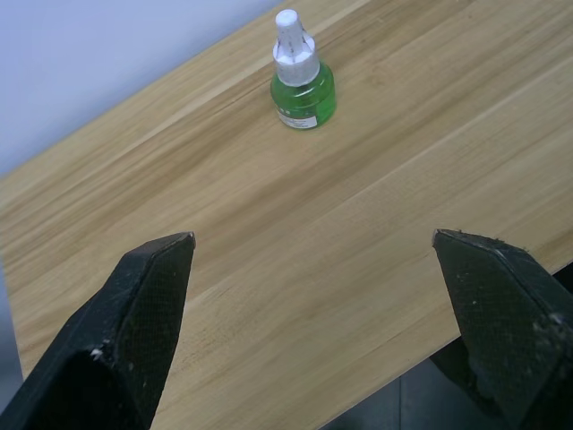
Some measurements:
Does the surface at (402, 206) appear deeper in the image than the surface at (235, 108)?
No.
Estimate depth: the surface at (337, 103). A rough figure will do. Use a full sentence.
In this image, the depth of the surface at (337, 103) is roughly 28 cm.
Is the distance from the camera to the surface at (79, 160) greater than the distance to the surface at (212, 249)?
Yes.
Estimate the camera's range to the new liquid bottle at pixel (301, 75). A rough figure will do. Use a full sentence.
From where the picture was taken, the new liquid bottle at pixel (301, 75) is about 24 cm away.
